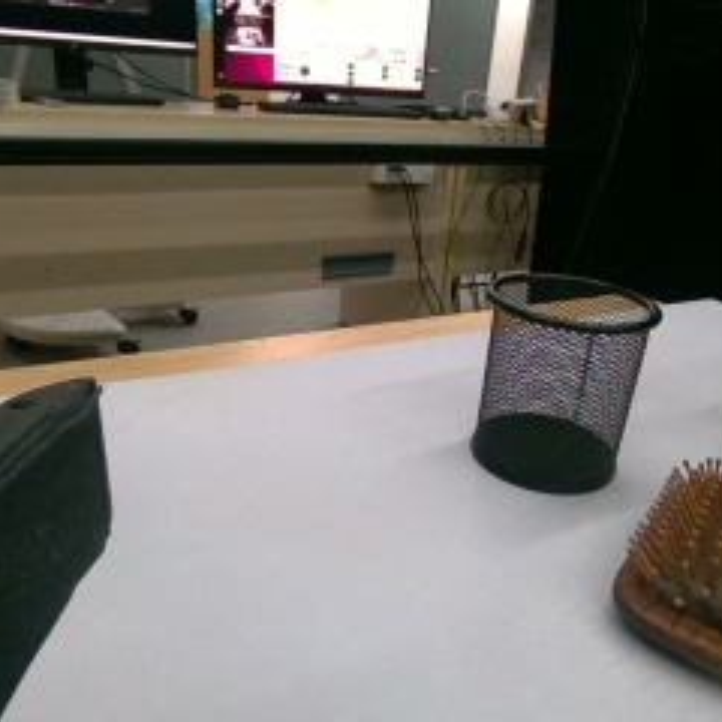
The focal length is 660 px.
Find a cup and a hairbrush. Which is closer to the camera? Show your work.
Cup: at (573, 323), depth ≈ 31.0 cm
Hairbrush: at (702, 597), depth ≈ 24.2 cm
Depths: 24.2 < 31.0
Closer: hairbrush
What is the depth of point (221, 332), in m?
2.24
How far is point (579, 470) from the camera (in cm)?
34.8
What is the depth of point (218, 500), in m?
0.33
